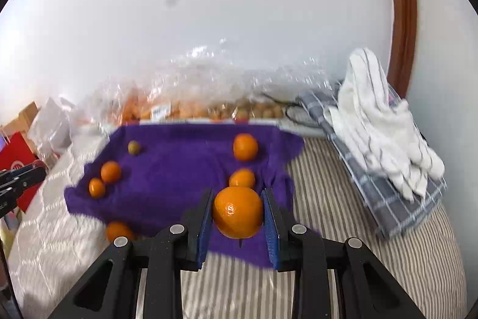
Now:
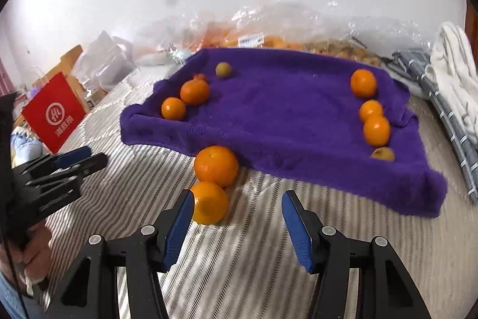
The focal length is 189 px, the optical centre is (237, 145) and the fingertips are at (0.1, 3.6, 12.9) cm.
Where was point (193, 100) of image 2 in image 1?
[110, 179]
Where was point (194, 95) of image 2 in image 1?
[110, 175]
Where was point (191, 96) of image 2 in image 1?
[108, 177]
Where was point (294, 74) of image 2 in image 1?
[190, 144]
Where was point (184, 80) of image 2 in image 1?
[104, 161]
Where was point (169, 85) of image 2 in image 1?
[93, 167]
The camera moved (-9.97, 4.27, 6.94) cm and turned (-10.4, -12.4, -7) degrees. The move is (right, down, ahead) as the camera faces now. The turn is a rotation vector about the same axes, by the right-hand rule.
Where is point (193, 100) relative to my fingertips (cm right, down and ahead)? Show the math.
Same point in image 1: (110, 179)
Lens distortion: too large to triangulate
Estimated depth ≈ 23.7 cm
Right of the camera ≈ -5.8 cm
Down from the camera ≈ -5.9 cm
Offset = (right, down, depth) - fingertips = (-5.8, -5.9, 23.7) - (0.1, 3.6, 12.9) = (-5.9, -9.5, 10.8) cm
Between the fingers? no
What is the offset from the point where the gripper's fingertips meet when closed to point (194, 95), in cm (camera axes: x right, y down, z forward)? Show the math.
Same point in image 1: (110, 175)
Lens distortion: too large to triangulate
Estimated depth ≈ 23.5 cm
Right of the camera ≈ -5.7 cm
Down from the camera ≈ -6.5 cm
Offset = (right, down, depth) - fingertips = (-5.7, -6.5, 23.5) - (0.1, 3.6, 12.9) = (-5.8, -10.1, 10.6) cm
Between the fingers? no
